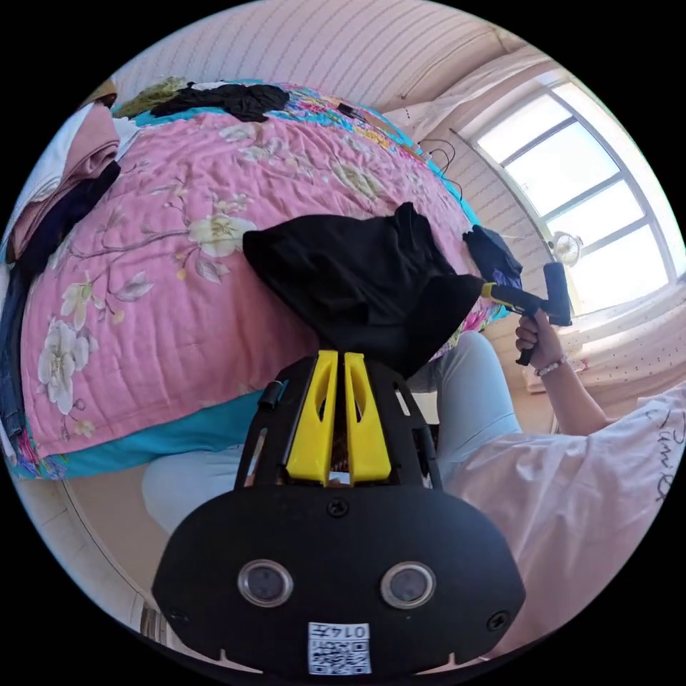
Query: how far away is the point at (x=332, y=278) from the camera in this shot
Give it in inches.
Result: Maybe 9.8 in.
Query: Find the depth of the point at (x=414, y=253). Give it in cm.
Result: Approximately 36.6 cm.
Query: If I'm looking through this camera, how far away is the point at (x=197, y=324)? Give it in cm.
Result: It's 18.1 cm away.
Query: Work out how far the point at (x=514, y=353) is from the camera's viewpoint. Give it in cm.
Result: Estimated at 126.1 cm.
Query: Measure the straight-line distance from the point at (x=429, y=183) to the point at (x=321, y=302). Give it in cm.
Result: ~86.3 cm
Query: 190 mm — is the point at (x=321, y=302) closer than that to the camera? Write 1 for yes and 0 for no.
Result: 0
